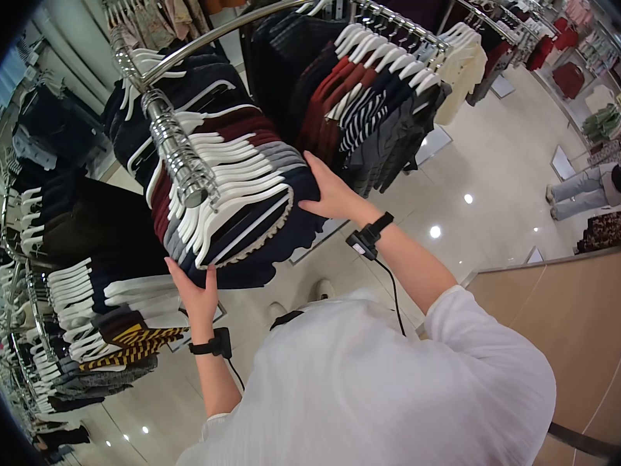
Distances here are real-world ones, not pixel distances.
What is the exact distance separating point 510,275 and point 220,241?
1.288 metres

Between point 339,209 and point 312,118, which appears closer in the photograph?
point 339,209

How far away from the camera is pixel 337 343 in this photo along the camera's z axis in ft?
0.984

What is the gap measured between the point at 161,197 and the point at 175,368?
61.70 inches

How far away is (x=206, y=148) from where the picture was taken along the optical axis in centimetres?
41.4

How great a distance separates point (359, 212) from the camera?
0.451 m

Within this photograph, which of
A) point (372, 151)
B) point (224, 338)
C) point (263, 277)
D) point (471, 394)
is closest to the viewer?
point (471, 394)

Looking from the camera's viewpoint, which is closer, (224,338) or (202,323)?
(202,323)

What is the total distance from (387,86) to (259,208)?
16.40 inches

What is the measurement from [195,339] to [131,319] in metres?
0.293

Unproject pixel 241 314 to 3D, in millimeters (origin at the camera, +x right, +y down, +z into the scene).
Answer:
(-476, 553, 1519)

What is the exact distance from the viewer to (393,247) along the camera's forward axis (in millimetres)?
403

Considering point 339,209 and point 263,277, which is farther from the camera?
point 263,277

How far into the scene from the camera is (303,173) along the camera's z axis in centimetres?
49.7

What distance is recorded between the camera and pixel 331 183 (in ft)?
1.497

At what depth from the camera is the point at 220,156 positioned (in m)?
0.429

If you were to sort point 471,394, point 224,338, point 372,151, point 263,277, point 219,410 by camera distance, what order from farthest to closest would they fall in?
point 263,277, point 372,151, point 224,338, point 219,410, point 471,394

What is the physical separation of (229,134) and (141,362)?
1100mm

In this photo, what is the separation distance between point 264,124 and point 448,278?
0.539m

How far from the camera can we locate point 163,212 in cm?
46.1

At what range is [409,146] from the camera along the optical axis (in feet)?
2.408

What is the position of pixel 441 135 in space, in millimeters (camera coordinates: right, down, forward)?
(1092, -820, 1668)

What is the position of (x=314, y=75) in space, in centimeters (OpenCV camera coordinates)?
(0.4, -42.9, 55.2)
